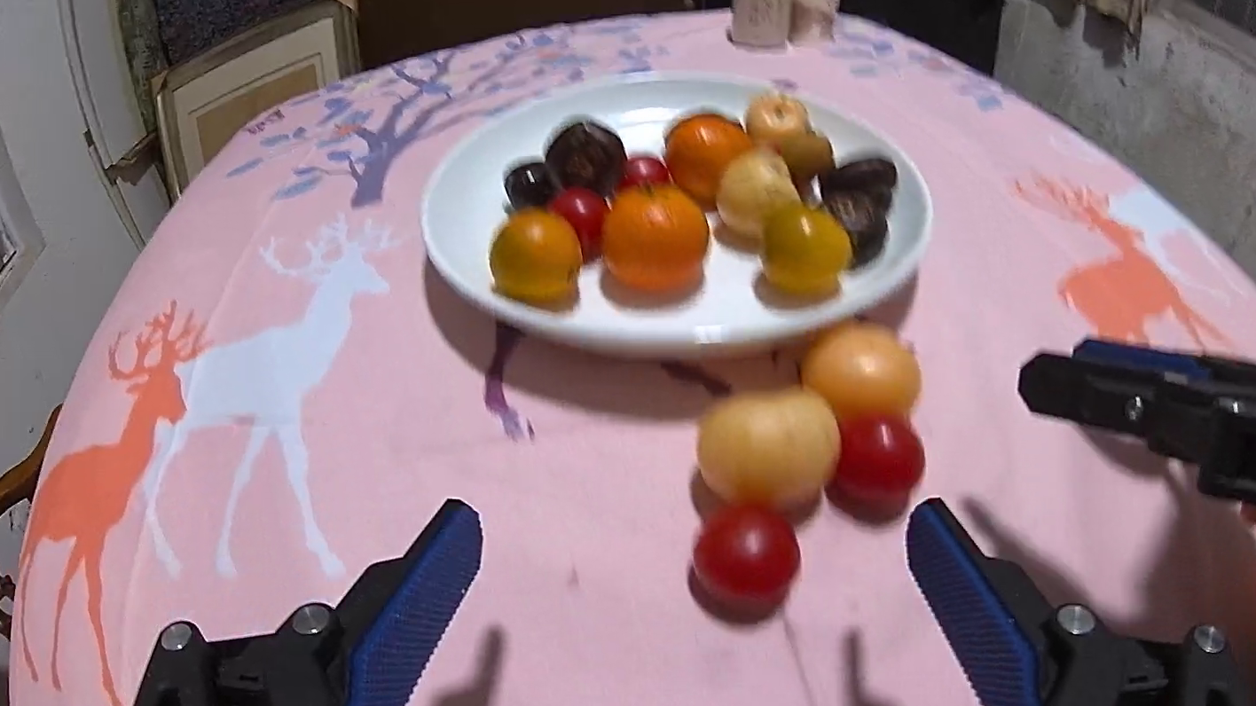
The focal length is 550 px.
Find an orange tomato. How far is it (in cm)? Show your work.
Pixel: (654, 231)
Endpoints: (602, 238), (710, 238)
Apparent span = 710 - 602 = 108 px
Real span ~ 4.4 cm
Distance = focal length * real span / apparent span = 550 * 4.4 / 108 = 22.4 cm
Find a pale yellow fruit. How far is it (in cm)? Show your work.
Pixel: (762, 447)
Endpoints: (698, 461), (839, 440)
Apparent span = sqrt((839 - 698)**2 + (461 - 440)**2) = 143 px
Real span ~ 4.2 cm
Distance = focal length * real span / apparent span = 550 * 4.2 / 143 = 16.2 cm
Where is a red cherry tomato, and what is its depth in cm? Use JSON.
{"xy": [747, 547], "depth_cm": 14.0}
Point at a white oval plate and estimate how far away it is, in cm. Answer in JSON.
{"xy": [461, 211], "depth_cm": 25.1}
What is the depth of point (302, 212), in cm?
29.6
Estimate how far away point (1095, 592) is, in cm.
14.1
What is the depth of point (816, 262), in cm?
21.0
